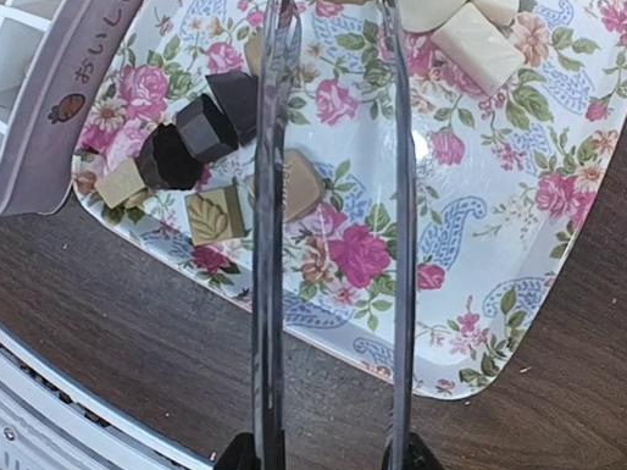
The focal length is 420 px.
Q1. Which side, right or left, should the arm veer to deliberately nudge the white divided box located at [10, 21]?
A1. Left

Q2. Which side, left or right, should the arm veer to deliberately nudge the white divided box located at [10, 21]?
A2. Left

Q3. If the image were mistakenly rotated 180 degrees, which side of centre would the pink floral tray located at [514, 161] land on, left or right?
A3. Left

